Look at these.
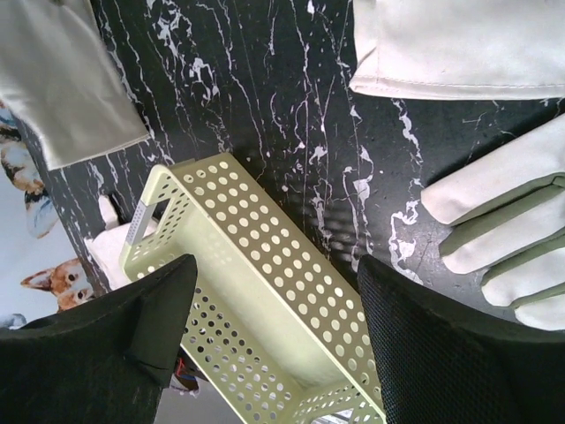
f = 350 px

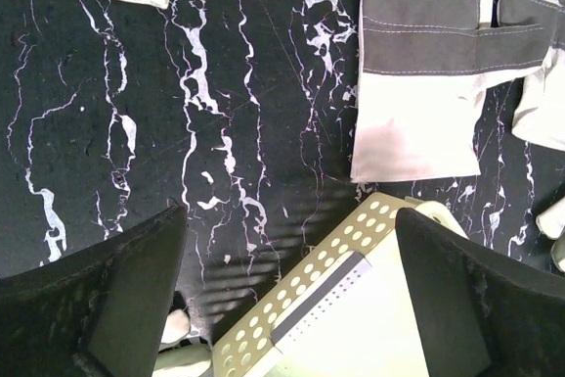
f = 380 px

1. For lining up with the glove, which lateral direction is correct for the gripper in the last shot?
right
